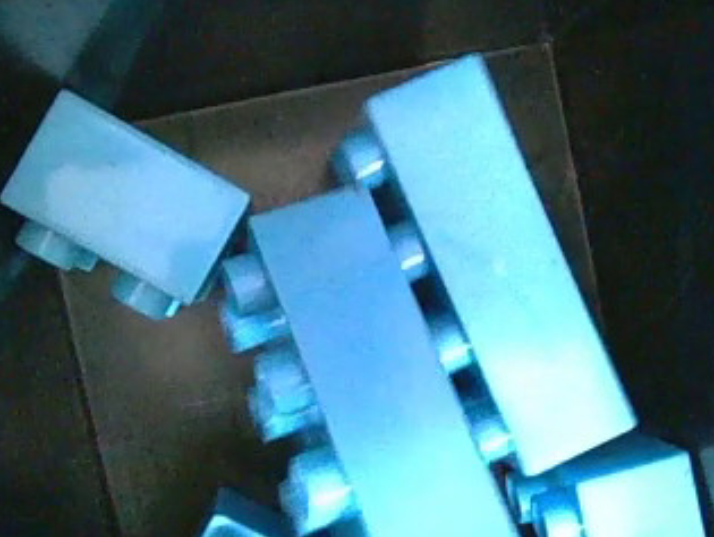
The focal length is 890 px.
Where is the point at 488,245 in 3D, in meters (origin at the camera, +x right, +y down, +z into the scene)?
(0.020, -0.003, 0.134)

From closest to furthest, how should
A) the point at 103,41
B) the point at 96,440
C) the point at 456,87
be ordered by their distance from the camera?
the point at 103,41 < the point at 456,87 < the point at 96,440

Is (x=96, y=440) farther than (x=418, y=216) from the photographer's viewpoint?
Yes

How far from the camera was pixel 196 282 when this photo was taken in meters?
0.13

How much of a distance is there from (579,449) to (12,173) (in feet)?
0.33

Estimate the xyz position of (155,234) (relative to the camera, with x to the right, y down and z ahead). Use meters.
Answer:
(-0.030, -0.005, 0.132)

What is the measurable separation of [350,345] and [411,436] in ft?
0.05

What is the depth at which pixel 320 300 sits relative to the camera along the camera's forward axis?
13.0 centimetres

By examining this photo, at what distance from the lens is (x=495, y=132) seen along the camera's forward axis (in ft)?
0.44

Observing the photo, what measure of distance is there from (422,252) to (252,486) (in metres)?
0.06

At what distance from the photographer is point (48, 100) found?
13.5 centimetres

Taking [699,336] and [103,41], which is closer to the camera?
[103,41]

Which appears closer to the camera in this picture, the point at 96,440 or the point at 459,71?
the point at 459,71

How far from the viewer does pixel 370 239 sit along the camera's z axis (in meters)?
0.13

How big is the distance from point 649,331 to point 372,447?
5.5 centimetres

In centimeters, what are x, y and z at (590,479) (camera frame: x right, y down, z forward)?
(3.7, 3.3, 13.9)

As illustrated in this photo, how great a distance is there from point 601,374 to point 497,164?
0.117 ft

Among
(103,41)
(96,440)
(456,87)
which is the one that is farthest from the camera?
(96,440)

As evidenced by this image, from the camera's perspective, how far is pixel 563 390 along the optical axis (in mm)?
134

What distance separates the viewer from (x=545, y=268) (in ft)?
0.44

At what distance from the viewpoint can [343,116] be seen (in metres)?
0.17

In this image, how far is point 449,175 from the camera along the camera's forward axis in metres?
0.13

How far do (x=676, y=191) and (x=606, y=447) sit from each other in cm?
4.4
